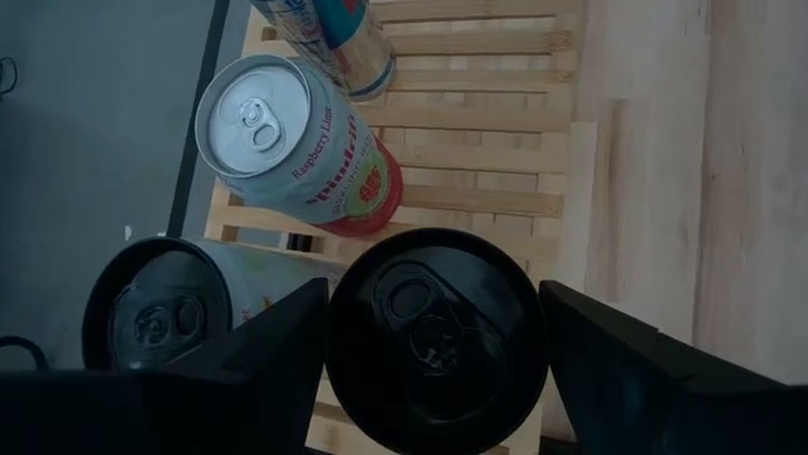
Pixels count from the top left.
| the raspberry-lime can located at (293,151) aperture needed | 2.4 inches |
| length estimate for the raspberry-lime can located at (293,151) | 4.5 inches |
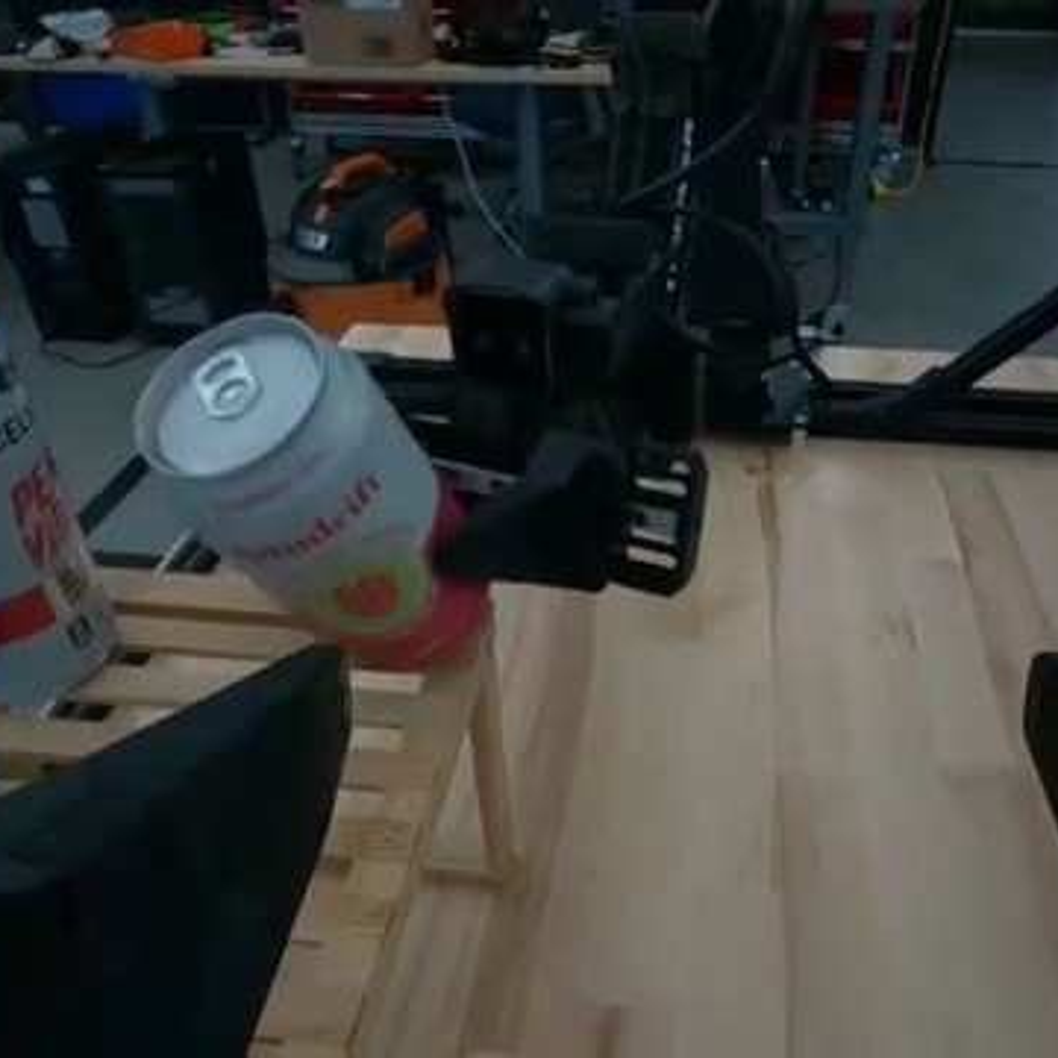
| the red-and-white can located at (289,465) aperture needed | 2.7 inches |
| length estimate for the red-and-white can located at (289,465) | 5.1 inches |
